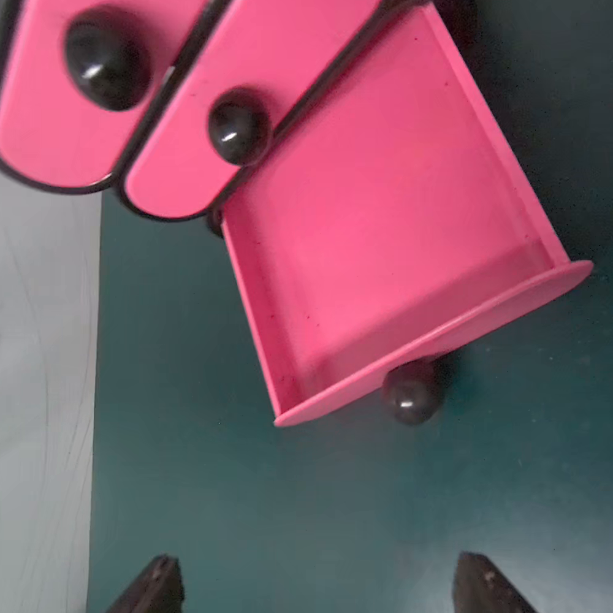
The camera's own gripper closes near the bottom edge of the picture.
tool tip to the black knob at (x=106, y=56): 16.7 cm
